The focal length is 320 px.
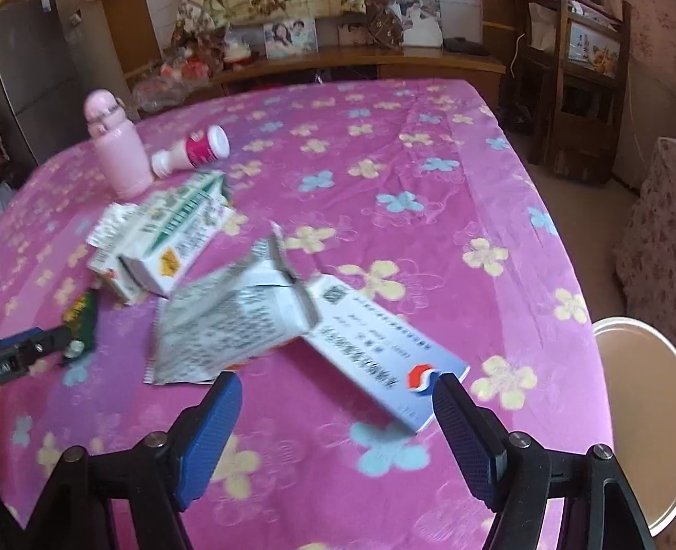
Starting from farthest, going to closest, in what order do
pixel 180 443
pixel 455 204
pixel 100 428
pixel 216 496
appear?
1. pixel 455 204
2. pixel 100 428
3. pixel 216 496
4. pixel 180 443

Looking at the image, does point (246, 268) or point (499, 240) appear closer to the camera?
point (246, 268)

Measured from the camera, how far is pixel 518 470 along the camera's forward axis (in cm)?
5.7

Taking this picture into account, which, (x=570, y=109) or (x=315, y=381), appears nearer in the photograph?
(x=315, y=381)

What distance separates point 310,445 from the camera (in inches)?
6.13

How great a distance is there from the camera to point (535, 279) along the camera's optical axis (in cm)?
21.3

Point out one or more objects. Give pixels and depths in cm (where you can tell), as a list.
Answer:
- round metal bin [656, 420]
- crumpled silver pouch [231, 326]: 16.8 cm
- white-and-blue medicine box [381, 363]: 16.5 cm

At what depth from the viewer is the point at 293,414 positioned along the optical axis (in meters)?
0.169

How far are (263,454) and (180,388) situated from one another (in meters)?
0.076

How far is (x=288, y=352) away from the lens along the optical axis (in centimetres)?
19.6

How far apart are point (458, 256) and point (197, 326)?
0.644 feet

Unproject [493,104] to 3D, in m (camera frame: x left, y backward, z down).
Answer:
(-0.691, -1.131, -0.764)

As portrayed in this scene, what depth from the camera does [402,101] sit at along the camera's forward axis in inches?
19.25

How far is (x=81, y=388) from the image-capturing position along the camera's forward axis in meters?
0.186

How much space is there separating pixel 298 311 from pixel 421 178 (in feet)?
0.729

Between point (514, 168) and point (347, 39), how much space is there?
1.399 m

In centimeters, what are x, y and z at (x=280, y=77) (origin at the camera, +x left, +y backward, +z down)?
(26.5, -124.8, -92.4)

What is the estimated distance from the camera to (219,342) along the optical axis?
0.169 meters
